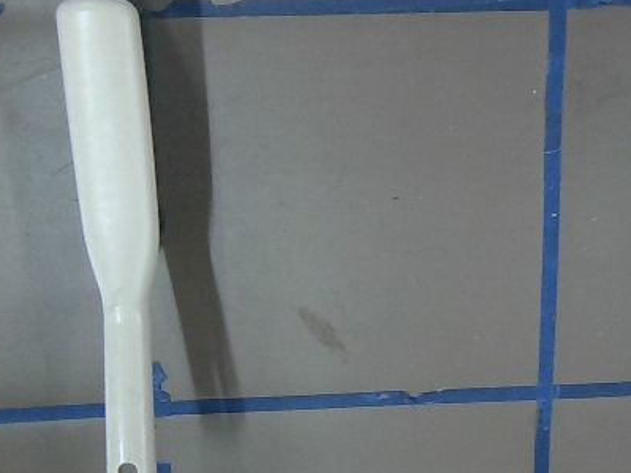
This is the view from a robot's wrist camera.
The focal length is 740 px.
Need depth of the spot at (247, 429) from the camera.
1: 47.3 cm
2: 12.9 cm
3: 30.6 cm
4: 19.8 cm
1
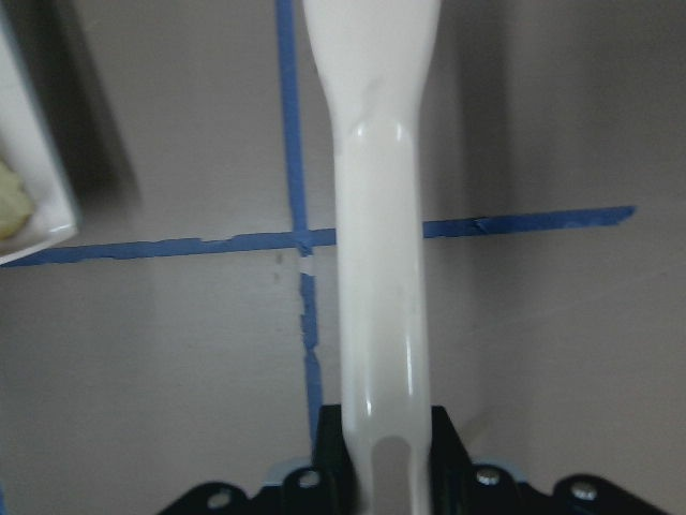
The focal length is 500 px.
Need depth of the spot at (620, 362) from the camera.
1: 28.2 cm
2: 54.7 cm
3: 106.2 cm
1
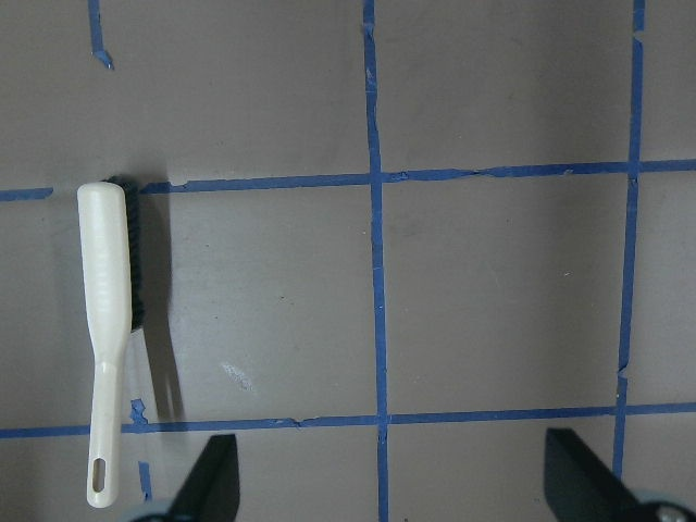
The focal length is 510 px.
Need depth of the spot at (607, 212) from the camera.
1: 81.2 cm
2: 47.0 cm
2
